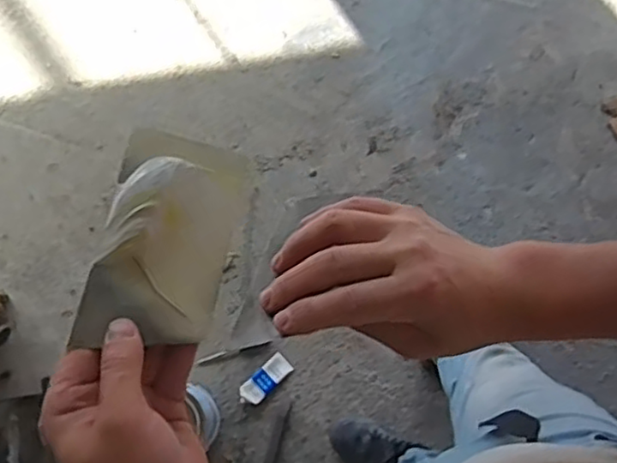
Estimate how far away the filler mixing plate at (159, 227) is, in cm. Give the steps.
Edge pixels: (164, 131), (98, 348)
True size ≈ 13.6 cm
Size in the image = √((164 - 98)² + (348 - 131)²) = 227 px
Focal length ≈ 660 px
Distance from the camera = focal length · true size / size in the image = 660 · 13.6 / 227 = 39.5 cm
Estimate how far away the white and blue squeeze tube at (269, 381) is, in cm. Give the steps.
Edge pixels: (241, 402), (286, 358)
True size ≈ 14.6 cm
Size in the image = √((286 - 241)² + (402 - 358)²) = 63 px
Distance from the camera = focal length · true size / size in the image = 660 · 14.6 / 63 = 153.0 cm
